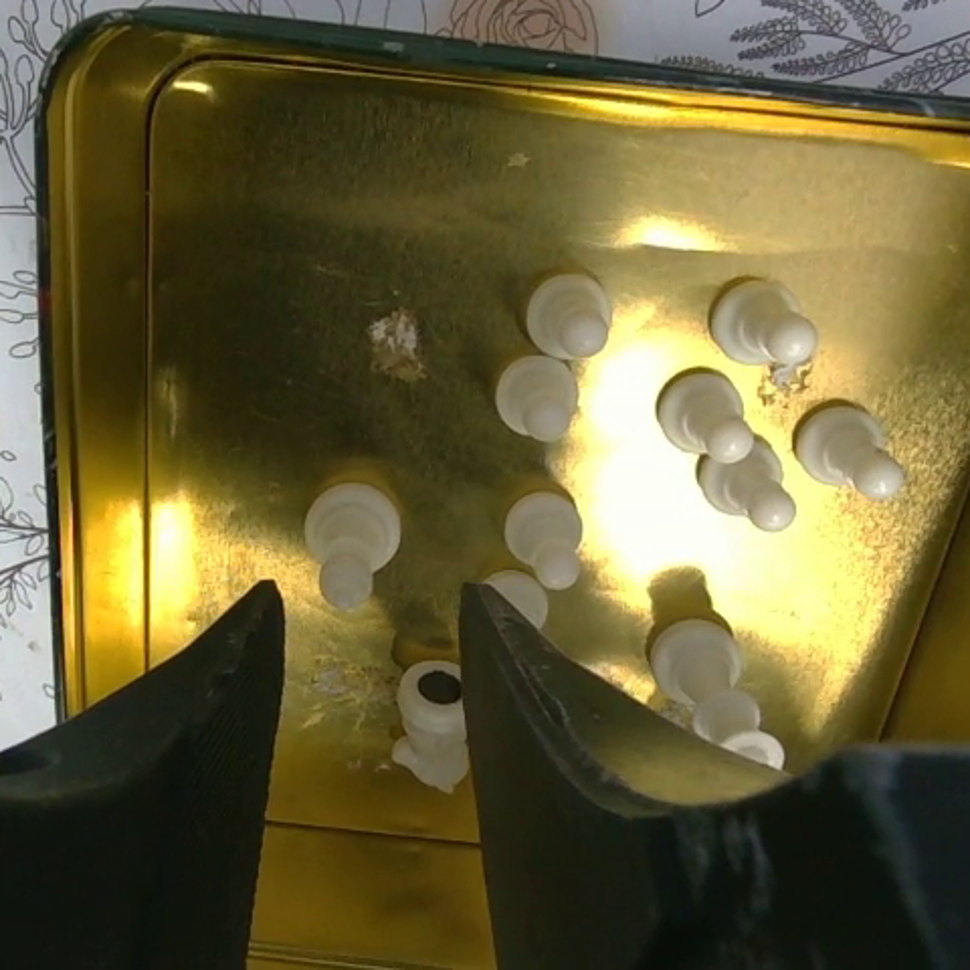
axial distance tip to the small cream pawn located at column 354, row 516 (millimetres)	31
